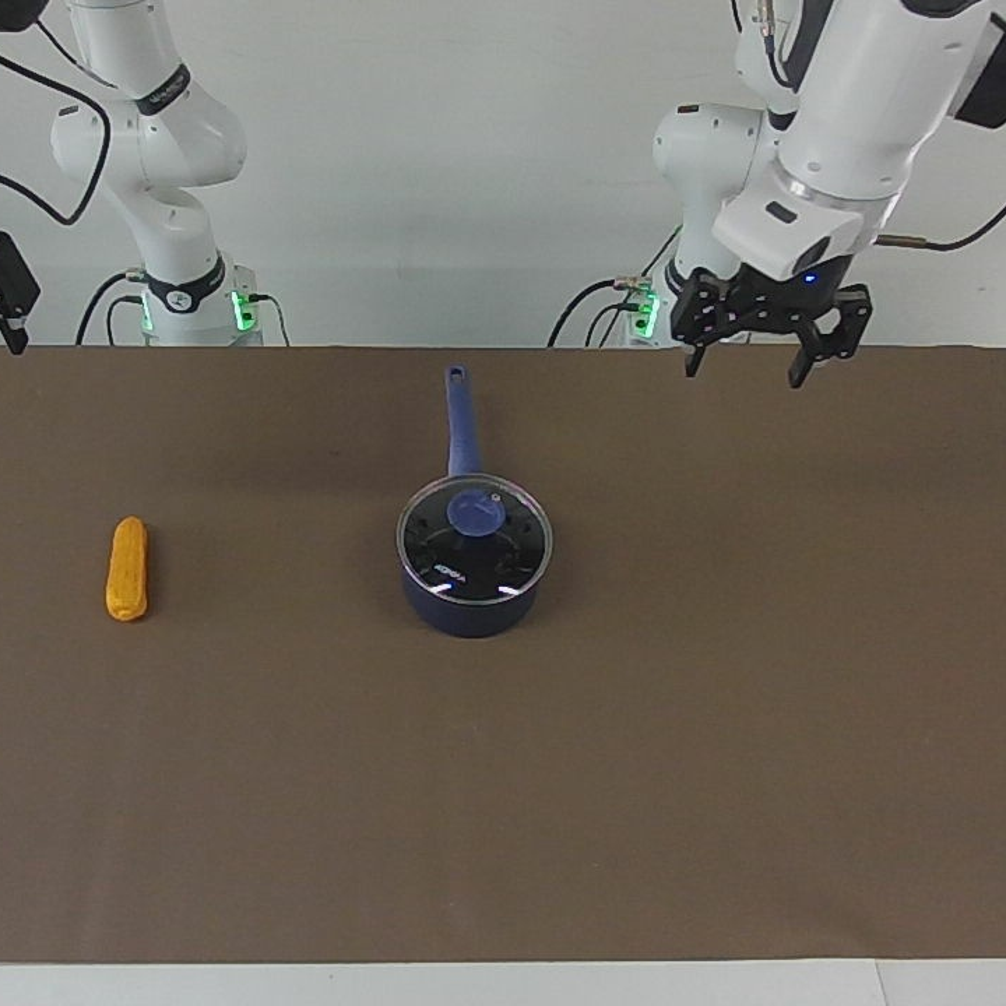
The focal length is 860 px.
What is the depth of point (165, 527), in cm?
105.1
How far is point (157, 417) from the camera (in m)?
1.16
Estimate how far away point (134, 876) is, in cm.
81.6
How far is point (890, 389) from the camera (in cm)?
120.3
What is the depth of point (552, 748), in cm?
89.6
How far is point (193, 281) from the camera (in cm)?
127.9
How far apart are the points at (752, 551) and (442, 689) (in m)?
0.42
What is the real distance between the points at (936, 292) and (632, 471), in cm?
136.3
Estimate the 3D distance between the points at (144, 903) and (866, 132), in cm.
85.1
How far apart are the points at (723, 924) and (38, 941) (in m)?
0.63
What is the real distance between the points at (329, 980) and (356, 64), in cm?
145.0
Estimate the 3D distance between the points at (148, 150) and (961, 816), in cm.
120.5
